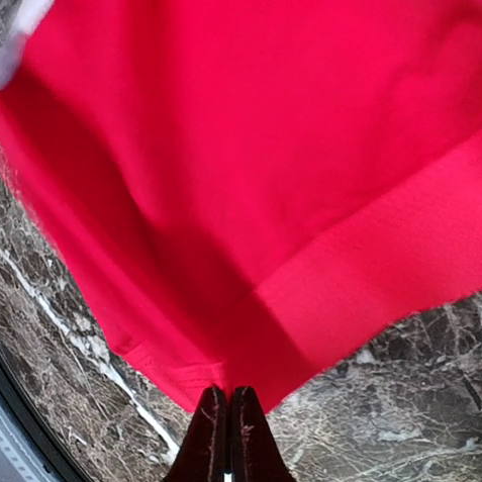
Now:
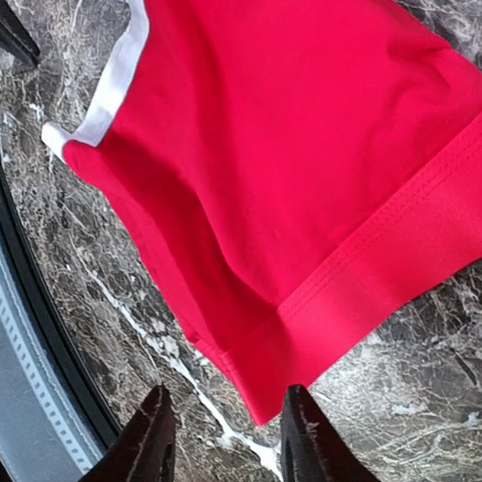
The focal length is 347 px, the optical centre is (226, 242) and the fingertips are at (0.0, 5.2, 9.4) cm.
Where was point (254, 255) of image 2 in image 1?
[197, 238]
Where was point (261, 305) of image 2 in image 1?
[206, 305]
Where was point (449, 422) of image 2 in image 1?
[443, 448]
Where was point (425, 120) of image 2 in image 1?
[481, 72]
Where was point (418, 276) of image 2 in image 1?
[429, 287]
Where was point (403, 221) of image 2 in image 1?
[422, 215]
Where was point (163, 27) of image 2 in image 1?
out of view
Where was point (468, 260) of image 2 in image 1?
out of view
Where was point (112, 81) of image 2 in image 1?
[27, 6]
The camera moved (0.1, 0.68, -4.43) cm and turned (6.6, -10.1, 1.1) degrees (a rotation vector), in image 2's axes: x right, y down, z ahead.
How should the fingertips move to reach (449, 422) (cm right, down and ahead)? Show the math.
In image 1: (443, 448)
Lens distortion: too large to triangulate
Depth by eye ≈ 11.5 cm
Right of the camera ≈ 9.7 cm
Down from the camera ≈ 7.8 cm
From the fingertips = (right, down, depth) − fingertips = (9.7, 7.8, 11.5) − (0.0, 5.2, 9.4) = (9.7, 2.6, 2.1) cm
If I closed now, would that point be between the fingertips? no
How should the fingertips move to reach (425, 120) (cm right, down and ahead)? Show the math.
In image 1: (481, 72)
Lens distortion: too large to triangulate
Depth by eye ≈ 9.5 cm
Right of the camera ≈ 6.5 cm
Down from the camera ≈ -4.0 cm
From the fingertips = (right, down, depth) − fingertips = (6.5, -4.0, 9.5) − (0.0, 5.2, 9.4) = (6.5, -9.2, 0.1) cm
If I closed now, would that point be between the fingertips? no
